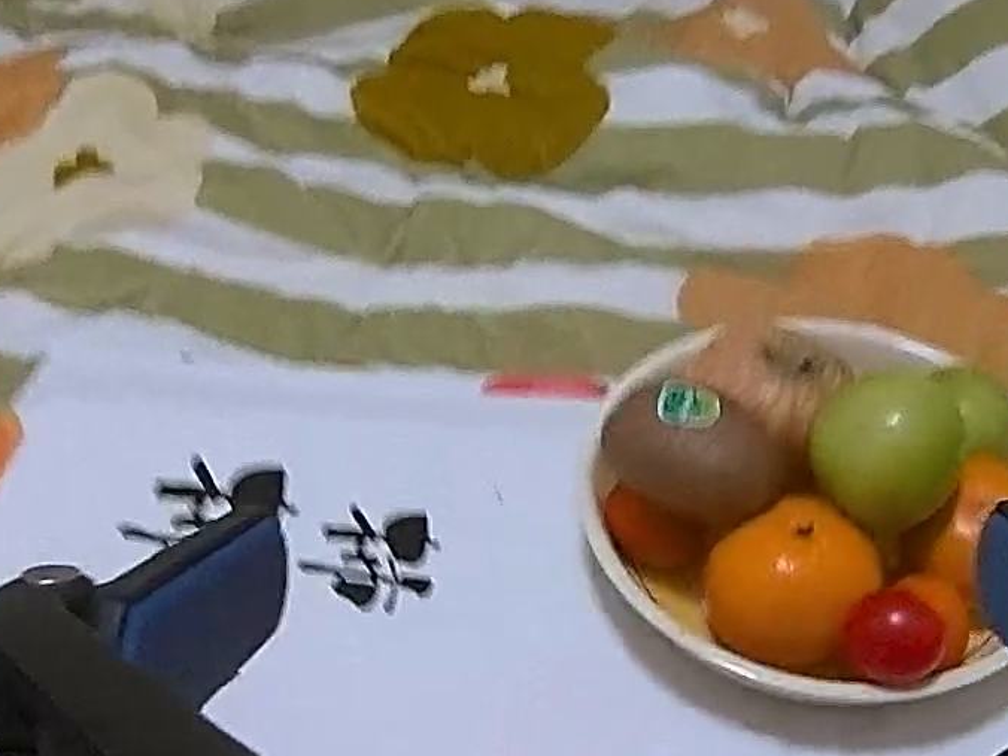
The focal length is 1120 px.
(1) If the picture were rotated 90 degrees clockwise, would the small red tomato at column 890, row 638 appear below or above the kiwi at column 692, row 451?
Solution: below
(2) Rotate the picture so its right edge becomes the top. Is the kiwi now above or below the small red tomato at column 890, row 638?
Solution: below
(3) If this photo were flipped upside down, would the kiwi appear above the small red tomato at column 890, row 638?
Solution: no
(4) If the picture loses rows of pixels from its top, does the small red tomato at column 890, row 638 outlast the kiwi?
Solution: yes
